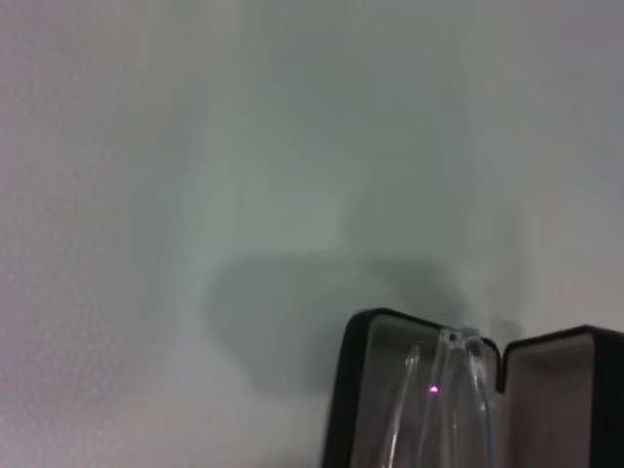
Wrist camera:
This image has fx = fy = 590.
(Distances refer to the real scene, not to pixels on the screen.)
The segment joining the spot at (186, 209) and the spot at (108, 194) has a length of 2.5 centimeters.
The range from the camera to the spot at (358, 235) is 22.5 centimeters.
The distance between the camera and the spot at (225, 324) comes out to 19.8 centimeters.
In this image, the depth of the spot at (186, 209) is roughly 20.1 centimeters.
